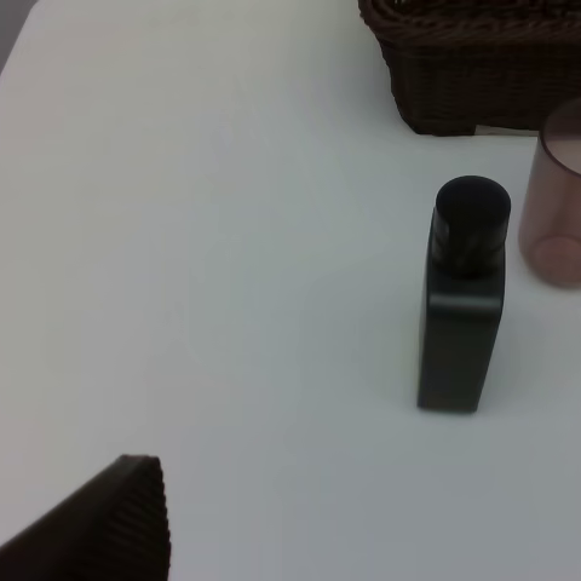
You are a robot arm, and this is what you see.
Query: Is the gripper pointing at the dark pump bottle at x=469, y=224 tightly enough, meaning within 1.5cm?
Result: no
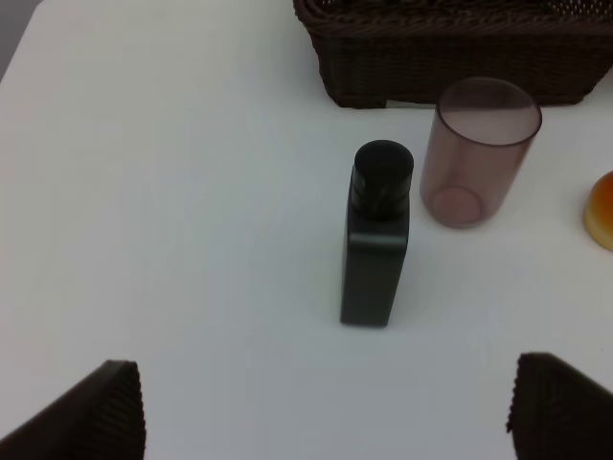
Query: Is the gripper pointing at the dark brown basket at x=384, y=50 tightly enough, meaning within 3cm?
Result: no
